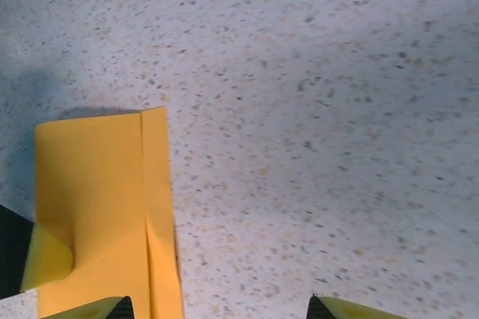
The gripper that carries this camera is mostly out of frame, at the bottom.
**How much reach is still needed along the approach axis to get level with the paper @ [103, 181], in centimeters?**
13.5cm in the pointing direction.

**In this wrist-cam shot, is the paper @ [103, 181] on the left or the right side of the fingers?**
Left, as far as I can tell.

